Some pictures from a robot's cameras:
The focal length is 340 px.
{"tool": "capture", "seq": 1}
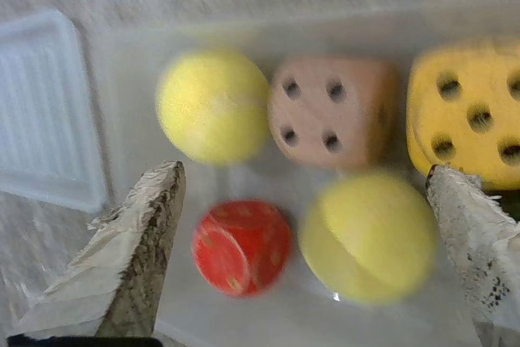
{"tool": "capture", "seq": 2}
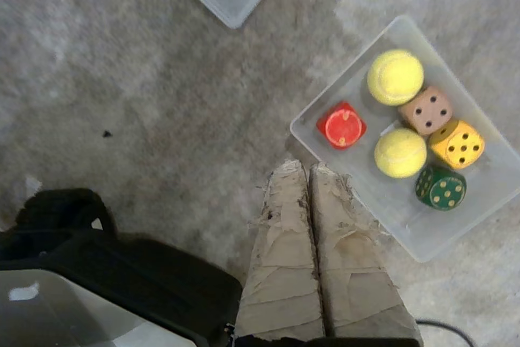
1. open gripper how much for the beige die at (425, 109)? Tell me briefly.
Something like 0.051 m.
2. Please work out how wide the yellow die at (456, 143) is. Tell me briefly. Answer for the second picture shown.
Approximately 0.052 m.
